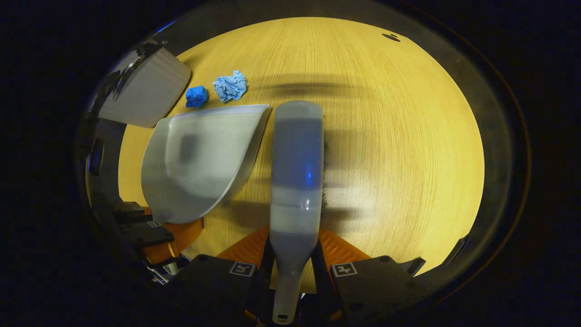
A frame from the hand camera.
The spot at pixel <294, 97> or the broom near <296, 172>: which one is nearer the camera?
the broom near <296, 172>
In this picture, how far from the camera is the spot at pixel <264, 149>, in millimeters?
156 mm
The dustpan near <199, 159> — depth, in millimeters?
161 mm
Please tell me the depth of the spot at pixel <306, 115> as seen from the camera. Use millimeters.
98 mm
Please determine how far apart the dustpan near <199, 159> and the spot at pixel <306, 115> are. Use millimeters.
146 mm
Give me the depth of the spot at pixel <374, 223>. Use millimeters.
131 mm
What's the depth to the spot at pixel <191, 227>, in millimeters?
136 mm
